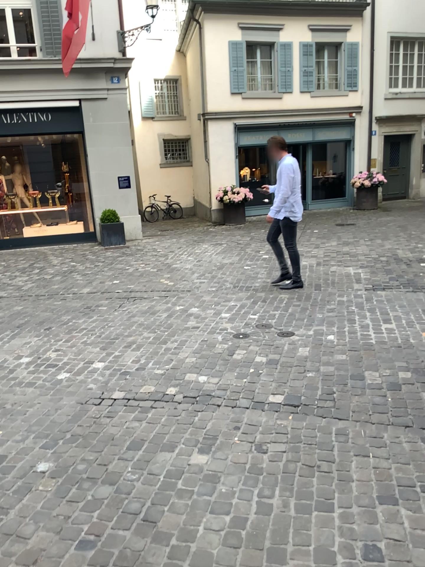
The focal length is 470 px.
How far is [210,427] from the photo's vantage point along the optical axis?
9.82 feet

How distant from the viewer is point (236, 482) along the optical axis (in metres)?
2.42

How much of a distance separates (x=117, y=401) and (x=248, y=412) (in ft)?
3.15

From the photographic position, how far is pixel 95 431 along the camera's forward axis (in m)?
3.00

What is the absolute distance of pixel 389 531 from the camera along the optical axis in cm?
205

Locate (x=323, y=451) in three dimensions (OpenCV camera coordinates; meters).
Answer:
(0.63, 0.99, 2.65)

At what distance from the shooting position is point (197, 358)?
4.05 metres

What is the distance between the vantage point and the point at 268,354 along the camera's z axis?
4.03 metres

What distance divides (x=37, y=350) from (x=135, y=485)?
239cm

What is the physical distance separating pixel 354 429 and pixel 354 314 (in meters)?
2.13

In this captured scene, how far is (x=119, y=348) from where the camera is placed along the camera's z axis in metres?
4.38

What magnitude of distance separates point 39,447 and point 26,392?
87 centimetres

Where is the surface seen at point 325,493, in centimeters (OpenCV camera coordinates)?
(56, 106, 230)

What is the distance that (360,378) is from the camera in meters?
3.47

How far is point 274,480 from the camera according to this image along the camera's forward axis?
243cm

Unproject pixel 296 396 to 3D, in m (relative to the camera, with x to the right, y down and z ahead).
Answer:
(0.60, 0.84, 3.31)

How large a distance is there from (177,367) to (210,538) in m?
1.91

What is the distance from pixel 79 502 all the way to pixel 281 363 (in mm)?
1992
